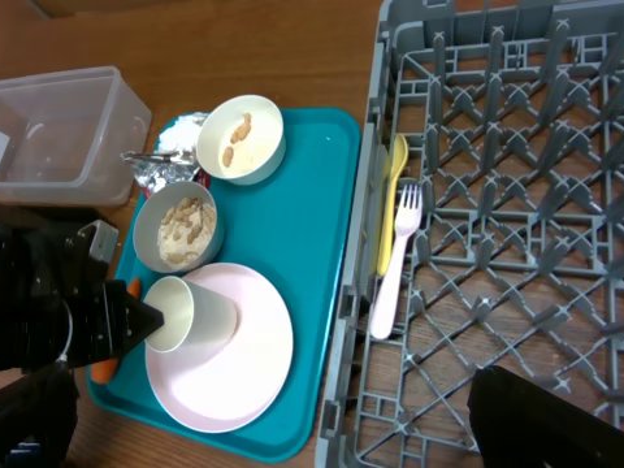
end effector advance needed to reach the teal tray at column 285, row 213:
41.0 centimetres
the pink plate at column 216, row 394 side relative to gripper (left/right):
Left
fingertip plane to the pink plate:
28.3 centimetres
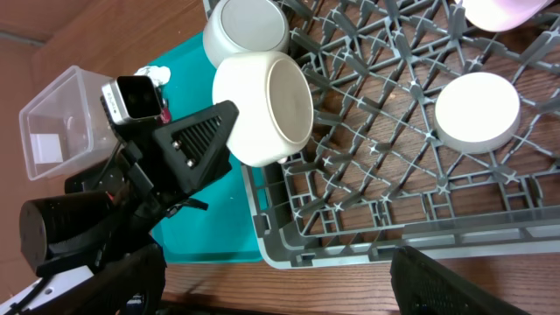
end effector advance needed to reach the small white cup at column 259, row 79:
17.2 centimetres
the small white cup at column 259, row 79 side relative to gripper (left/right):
Left
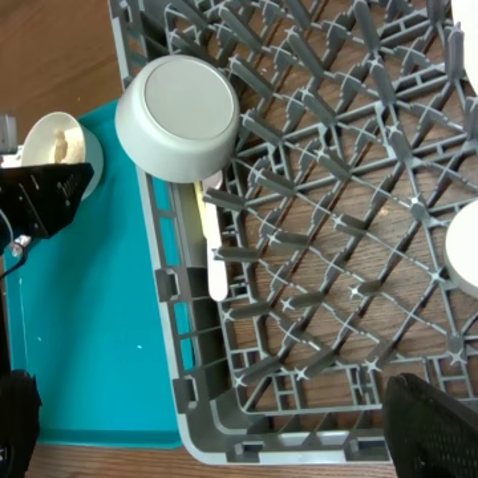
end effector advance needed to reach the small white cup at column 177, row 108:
31.1 centimetres
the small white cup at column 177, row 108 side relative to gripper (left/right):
Left
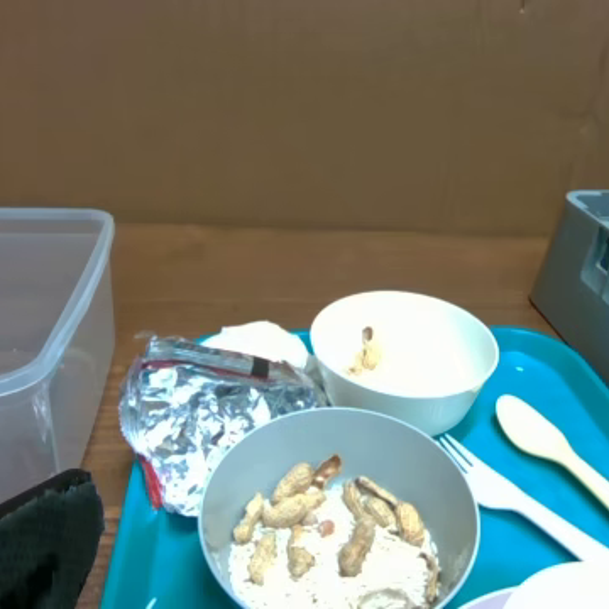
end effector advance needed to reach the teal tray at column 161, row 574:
10.0 centimetres
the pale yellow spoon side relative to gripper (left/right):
Right
